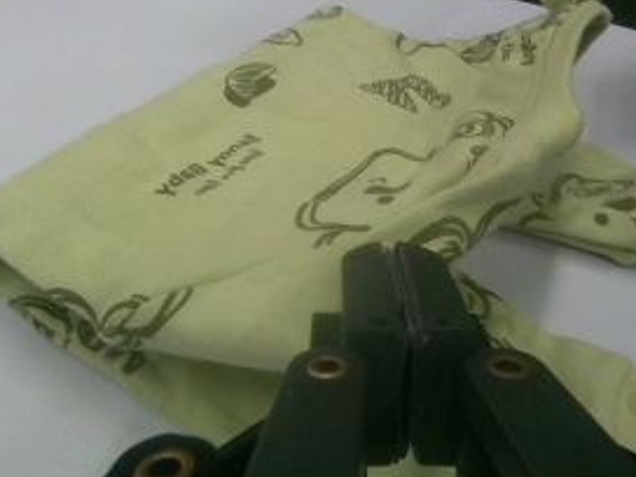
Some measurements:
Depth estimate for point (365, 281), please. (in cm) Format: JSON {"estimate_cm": 9.3}
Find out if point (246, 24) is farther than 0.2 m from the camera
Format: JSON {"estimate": true}
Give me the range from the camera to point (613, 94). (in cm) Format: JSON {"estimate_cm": 34.1}
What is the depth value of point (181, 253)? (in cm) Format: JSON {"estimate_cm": 16.0}
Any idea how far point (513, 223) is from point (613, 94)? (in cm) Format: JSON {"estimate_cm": 18.5}
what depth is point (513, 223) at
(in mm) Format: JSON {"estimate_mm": 228}
